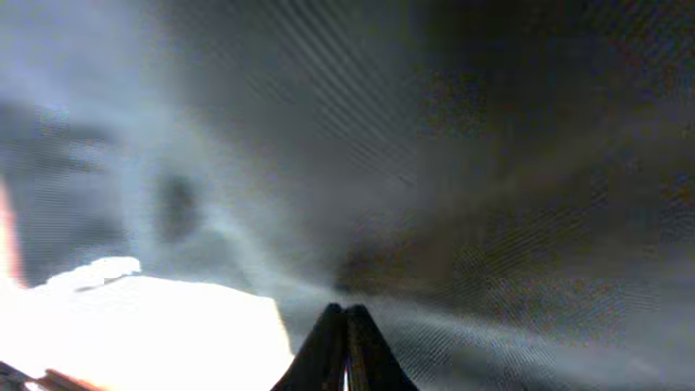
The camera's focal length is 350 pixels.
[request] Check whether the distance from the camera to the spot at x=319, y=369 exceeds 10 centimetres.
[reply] No
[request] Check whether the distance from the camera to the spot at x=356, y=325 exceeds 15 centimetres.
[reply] No
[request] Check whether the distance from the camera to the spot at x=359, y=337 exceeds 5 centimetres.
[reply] Yes
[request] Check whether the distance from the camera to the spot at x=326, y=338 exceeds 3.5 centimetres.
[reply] Yes
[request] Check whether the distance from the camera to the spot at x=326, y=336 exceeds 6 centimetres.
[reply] Yes
